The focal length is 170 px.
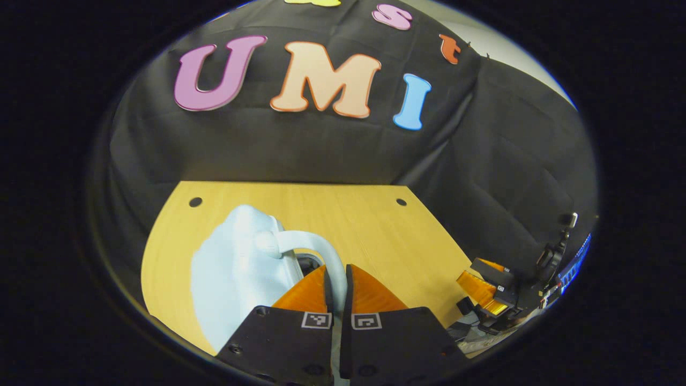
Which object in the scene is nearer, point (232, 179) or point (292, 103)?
point (292, 103)

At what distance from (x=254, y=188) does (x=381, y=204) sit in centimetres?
51.1

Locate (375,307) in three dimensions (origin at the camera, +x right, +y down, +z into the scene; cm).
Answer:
(1.9, 6.9, 7.5)

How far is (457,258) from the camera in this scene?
52.9cm

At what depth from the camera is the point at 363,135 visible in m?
0.60

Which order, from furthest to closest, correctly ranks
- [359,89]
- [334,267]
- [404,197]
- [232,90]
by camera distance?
[404,197], [359,89], [232,90], [334,267]

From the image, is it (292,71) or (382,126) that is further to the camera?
(382,126)

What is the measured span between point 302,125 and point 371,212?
430 millimetres

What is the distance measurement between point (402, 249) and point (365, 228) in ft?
0.49

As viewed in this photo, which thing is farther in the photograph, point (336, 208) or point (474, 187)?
point (474, 187)

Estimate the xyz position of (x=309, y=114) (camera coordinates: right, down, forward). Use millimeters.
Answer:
(-102, -292, 476)

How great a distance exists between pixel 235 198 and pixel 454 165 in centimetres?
105.0

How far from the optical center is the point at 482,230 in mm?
763

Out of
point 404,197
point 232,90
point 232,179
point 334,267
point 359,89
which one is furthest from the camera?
point 404,197

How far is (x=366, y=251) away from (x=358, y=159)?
404 millimetres

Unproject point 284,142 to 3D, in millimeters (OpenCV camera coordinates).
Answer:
(-192, -206, 526)

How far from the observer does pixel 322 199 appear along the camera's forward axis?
2.062 ft

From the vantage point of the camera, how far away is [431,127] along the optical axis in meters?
0.66

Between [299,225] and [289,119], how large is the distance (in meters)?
0.38

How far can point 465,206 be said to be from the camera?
873 mm

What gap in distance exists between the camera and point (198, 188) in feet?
1.58

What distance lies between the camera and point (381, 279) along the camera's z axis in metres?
0.41

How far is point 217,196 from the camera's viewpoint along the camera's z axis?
48.9cm
